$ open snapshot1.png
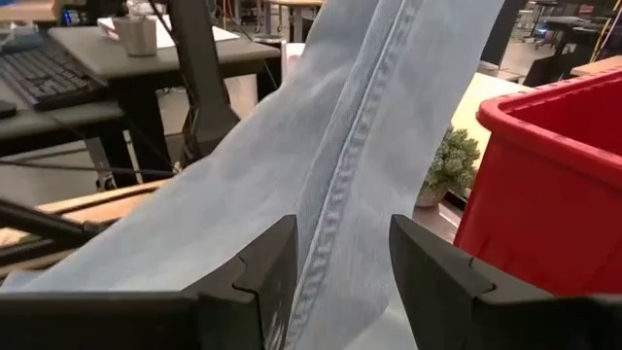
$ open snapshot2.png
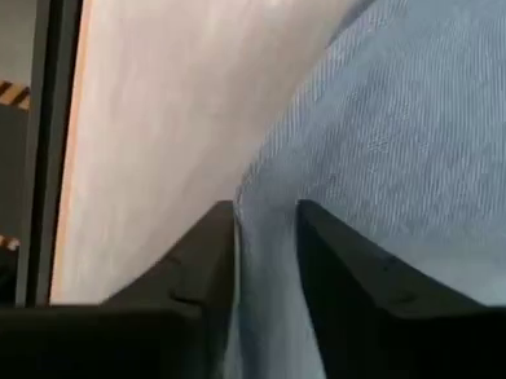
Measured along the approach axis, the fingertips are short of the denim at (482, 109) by 1.1in.
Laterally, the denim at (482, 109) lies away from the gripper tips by 2.7in to the right.
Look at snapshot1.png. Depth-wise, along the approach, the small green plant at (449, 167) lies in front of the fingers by 12.8in.
